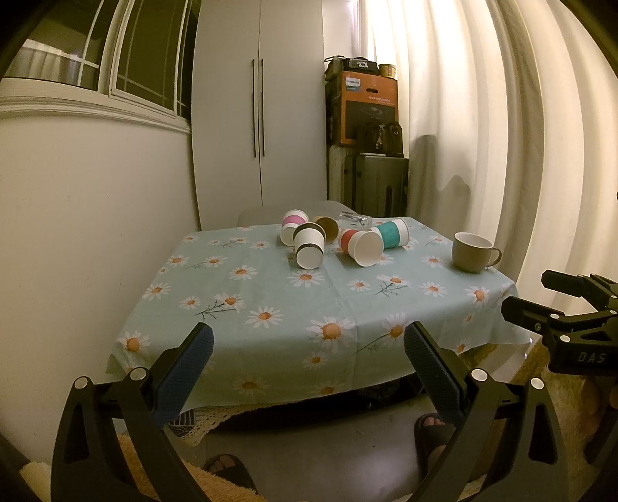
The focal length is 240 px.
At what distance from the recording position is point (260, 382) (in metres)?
0.328

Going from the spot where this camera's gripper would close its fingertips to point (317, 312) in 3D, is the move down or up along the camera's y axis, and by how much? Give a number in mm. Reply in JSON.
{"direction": "down", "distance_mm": 47}

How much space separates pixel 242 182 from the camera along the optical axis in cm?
165.9

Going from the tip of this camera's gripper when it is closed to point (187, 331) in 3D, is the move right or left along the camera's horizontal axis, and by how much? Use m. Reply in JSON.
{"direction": "left", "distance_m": 0.184}

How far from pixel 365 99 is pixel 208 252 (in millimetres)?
1406

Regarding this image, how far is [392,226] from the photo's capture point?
548 millimetres

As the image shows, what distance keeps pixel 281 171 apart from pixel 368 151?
677 millimetres

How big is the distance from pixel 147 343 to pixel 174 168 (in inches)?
52.39

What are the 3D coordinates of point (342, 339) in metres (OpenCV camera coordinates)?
(0.045, 0.114, 0.325)

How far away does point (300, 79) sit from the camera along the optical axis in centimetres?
140.2

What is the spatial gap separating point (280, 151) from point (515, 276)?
163.8 cm

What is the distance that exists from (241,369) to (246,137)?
1639 mm

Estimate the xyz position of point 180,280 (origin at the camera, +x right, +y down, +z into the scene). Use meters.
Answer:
(-0.273, 0.045, 0.444)

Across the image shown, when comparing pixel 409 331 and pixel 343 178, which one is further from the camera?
pixel 343 178

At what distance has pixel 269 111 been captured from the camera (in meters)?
1.473

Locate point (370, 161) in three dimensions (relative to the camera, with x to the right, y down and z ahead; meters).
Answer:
(0.341, -0.557, 1.265)

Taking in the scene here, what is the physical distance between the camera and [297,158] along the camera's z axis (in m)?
1.662

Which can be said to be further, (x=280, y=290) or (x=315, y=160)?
(x=315, y=160)

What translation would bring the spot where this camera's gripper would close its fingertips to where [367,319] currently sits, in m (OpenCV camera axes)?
(0.084, 0.055, 0.210)

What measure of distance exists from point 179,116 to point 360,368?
1.750 metres

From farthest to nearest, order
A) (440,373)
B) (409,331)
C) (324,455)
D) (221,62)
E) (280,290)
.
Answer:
1. (221,62)
2. (324,455)
3. (280,290)
4. (409,331)
5. (440,373)

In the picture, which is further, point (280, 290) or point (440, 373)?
point (280, 290)

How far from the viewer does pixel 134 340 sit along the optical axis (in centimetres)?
27.7

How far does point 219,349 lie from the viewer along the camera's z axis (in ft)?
0.968

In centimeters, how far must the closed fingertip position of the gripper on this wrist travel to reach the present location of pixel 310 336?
20.0

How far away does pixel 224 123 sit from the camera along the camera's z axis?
1448mm

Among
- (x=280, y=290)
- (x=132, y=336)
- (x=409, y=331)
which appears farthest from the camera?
(x=280, y=290)
